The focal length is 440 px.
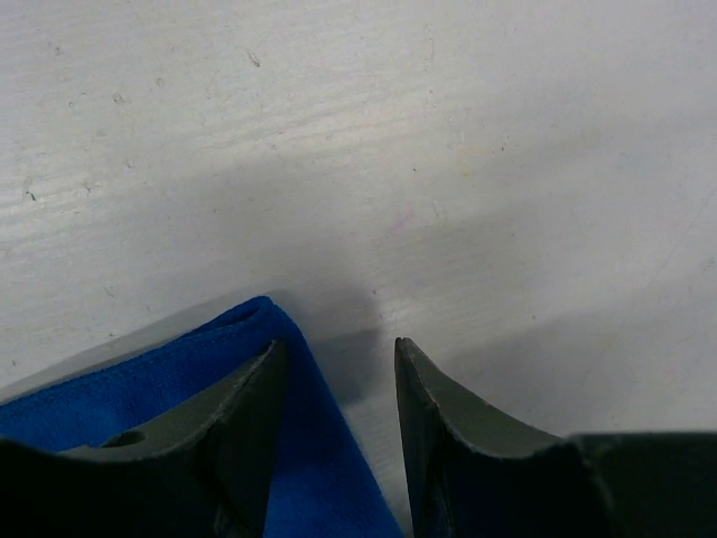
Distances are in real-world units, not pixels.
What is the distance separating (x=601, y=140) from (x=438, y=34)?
7.8 centimetres

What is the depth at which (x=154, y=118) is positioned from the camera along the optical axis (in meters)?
0.138

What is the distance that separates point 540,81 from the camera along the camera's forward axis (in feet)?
0.532

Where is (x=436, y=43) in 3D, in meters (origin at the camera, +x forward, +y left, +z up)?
(0.152, -0.025, 0.080)

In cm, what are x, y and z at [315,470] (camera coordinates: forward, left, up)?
(16.7, 1.9, -7.6)

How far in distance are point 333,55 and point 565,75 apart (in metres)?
0.088

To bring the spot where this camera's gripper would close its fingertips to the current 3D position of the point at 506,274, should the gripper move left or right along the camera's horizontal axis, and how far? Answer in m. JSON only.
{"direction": "right", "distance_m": 0.064}

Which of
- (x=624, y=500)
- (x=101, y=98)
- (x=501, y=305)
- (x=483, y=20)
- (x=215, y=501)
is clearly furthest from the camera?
(x=501, y=305)

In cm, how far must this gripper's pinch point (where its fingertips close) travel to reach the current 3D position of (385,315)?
2.6

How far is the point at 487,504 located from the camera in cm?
5.3

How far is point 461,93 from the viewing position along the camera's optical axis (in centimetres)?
15.7

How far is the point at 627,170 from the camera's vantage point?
0.177 m

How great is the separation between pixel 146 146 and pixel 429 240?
102mm

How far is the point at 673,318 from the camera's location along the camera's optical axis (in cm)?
19.6

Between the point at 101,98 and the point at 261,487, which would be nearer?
the point at 261,487

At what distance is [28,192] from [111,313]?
4.5 cm

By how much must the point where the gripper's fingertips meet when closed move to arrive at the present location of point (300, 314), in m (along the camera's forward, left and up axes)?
(0.011, 0.016, 0.009)

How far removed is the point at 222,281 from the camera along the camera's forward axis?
5.96 inches

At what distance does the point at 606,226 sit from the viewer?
0.180 meters

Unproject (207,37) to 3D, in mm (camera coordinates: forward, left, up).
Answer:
(136, 50, 74)

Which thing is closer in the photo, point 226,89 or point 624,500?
point 624,500

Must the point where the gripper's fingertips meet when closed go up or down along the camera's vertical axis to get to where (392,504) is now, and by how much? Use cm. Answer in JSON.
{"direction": "down", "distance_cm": 7.4}

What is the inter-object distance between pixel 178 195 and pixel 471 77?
0.361 feet

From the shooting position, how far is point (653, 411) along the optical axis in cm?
20.4

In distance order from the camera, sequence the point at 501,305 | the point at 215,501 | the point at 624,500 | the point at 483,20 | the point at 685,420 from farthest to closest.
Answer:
the point at 685,420 > the point at 501,305 > the point at 483,20 > the point at 215,501 > the point at 624,500

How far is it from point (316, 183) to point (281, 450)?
0.099m

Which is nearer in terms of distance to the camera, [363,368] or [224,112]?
[224,112]
